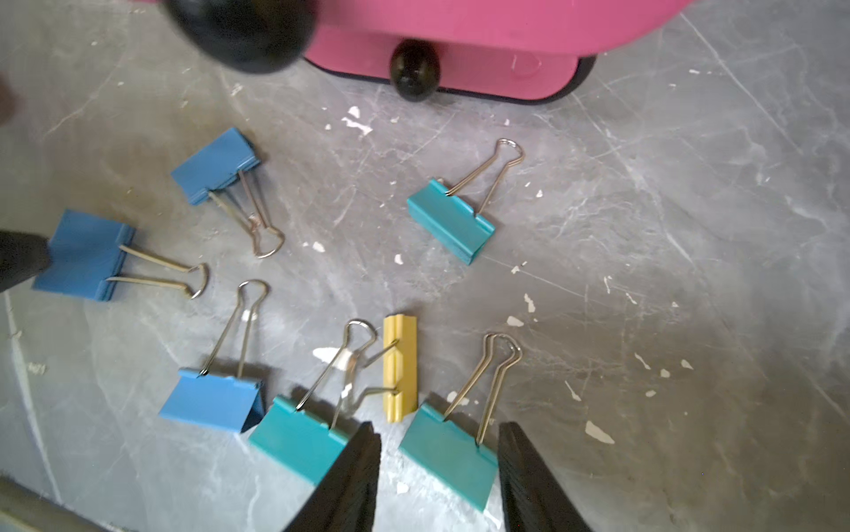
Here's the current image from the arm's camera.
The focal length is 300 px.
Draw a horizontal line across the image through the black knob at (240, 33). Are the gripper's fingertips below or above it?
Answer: below
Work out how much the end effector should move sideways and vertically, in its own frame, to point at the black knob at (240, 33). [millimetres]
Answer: 38 mm to the left; 100 mm up
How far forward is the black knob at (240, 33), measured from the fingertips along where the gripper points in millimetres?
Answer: 8 mm
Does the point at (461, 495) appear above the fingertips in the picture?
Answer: no
